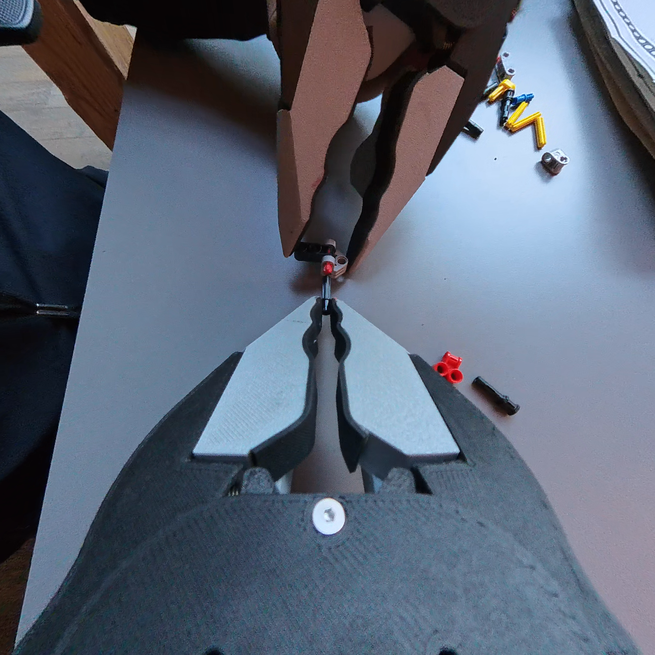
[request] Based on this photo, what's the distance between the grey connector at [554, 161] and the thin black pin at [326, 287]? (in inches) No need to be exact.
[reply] 7in
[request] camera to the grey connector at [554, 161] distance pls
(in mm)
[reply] 181mm
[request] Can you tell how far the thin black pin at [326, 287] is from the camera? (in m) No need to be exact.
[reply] 0.15m
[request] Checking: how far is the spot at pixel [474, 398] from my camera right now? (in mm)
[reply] 151mm
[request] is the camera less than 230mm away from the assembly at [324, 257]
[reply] yes
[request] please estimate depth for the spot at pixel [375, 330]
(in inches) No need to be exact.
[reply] 4in
